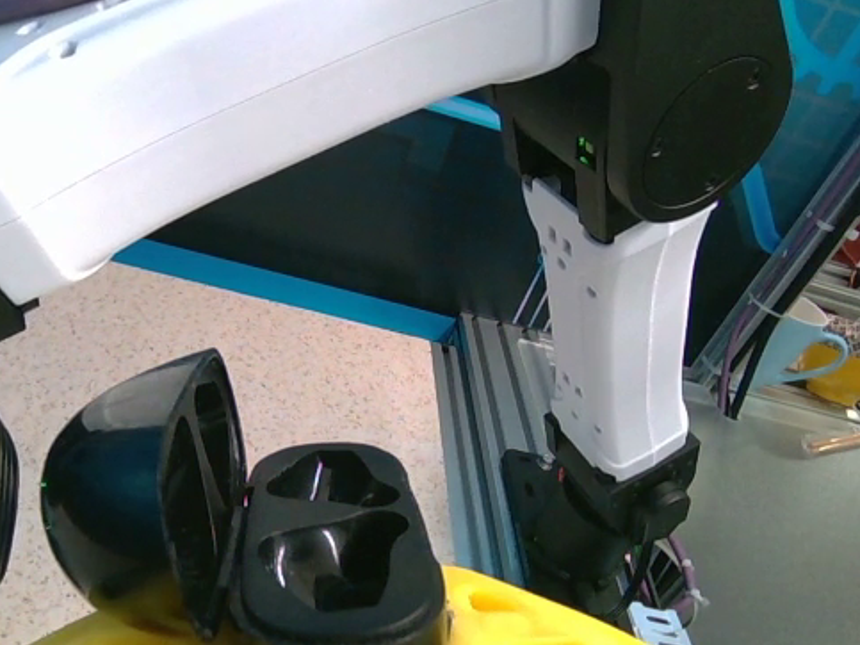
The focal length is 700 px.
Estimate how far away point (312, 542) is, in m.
0.07
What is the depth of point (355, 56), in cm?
18.1
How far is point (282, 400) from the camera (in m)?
0.57
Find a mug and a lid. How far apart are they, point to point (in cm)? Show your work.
Mug: pixel (802, 326), depth ~ 72.8 cm
Lid: pixel (145, 473), depth ~ 6.0 cm
Offset across the image ~ 51.5 cm
Depth offset = 72.8 - 6.0 = 66.8 cm
Straight-line distance = sqrt(offset across the image**2 + depth offset**2) = sqrt(51.5**2 + 66.8**2) = 84.3 cm
